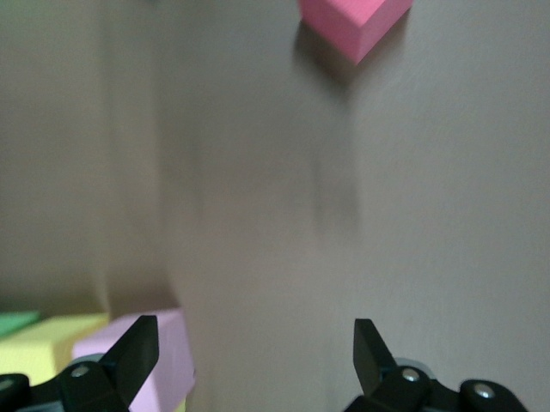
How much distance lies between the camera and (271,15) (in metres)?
0.270

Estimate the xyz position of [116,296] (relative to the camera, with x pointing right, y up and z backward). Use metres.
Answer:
(-0.144, -0.078, -0.296)

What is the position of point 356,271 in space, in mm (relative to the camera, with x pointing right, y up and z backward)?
(61, -48, -260)

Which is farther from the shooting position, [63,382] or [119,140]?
[119,140]

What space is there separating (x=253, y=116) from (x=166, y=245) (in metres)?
0.133

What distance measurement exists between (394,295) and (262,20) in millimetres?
245

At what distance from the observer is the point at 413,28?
251 millimetres

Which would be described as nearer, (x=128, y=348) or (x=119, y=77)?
(x=128, y=348)

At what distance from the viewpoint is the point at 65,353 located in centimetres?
24.5

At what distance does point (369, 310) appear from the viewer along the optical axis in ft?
0.849

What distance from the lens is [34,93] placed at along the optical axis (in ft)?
1.011

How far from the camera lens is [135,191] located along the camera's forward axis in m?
0.292

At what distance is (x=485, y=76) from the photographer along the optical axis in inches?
9.56

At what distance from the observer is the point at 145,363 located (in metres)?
0.137

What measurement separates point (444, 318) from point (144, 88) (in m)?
0.309

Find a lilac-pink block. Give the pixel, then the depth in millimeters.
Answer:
[174,357], 259 millimeters

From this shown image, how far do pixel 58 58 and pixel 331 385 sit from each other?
0.374 metres

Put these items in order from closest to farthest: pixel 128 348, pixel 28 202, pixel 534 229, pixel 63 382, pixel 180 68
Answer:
pixel 63 382, pixel 128 348, pixel 534 229, pixel 180 68, pixel 28 202

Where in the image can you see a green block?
[15, 324]
